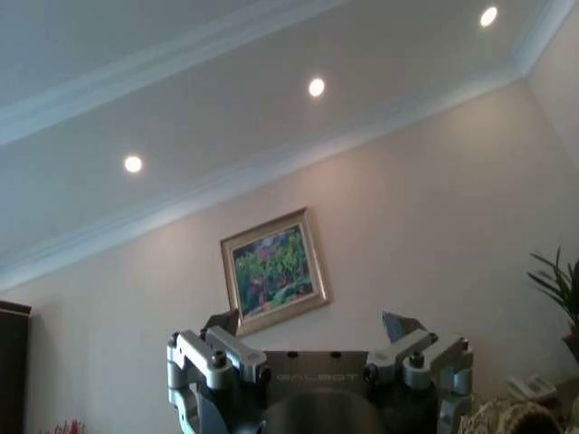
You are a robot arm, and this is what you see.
**I need to know which is nearer the camera, the surface at 546,319 or the surface at 540,124.**
the surface at 546,319

**Please report the distance between the lens and the surface at 252,183. Use meters. Round it.**
approximately 2.7 m

**Could you estimate how far the surface at 242,136 is from the camera (meters)? Round it.**
approximately 2.5 m

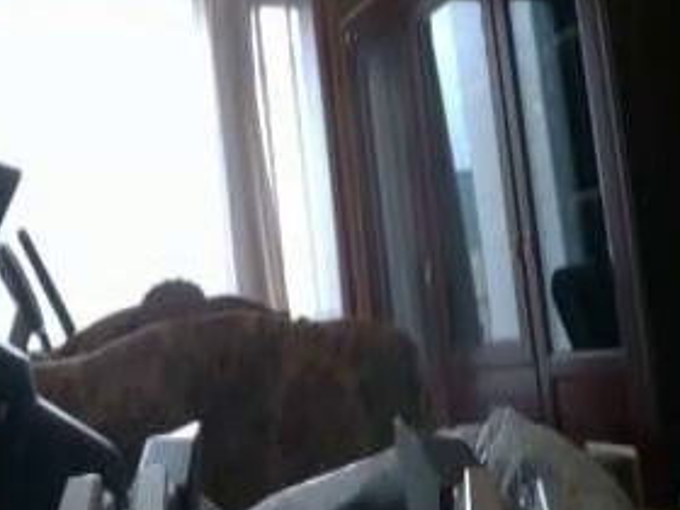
**I need to know which is nearer the camera, the surface at 639,185 or the surface at 482,326.**
the surface at 639,185

**Please report the distance between the lens and the surface at 287,268. Use meters. Round it.**
approximately 3.9 m

**Could you estimate how far the surface at 112,227 is from the camera (meters)? Round it.**
approximately 3.7 m

